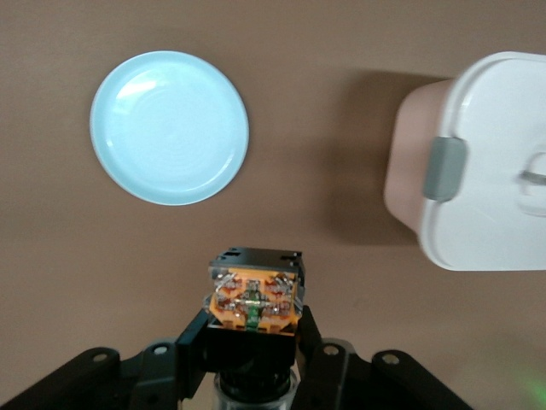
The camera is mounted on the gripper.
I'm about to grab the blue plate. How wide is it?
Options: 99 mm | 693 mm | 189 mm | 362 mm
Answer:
189 mm
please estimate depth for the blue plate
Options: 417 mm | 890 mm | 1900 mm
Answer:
417 mm
